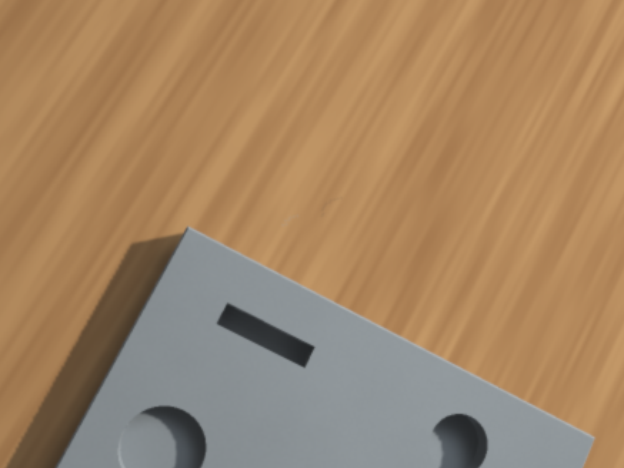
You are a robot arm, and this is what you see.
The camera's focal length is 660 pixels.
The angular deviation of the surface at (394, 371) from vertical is 90°.
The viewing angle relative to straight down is 13°.
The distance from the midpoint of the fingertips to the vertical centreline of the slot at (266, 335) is 4 cm.
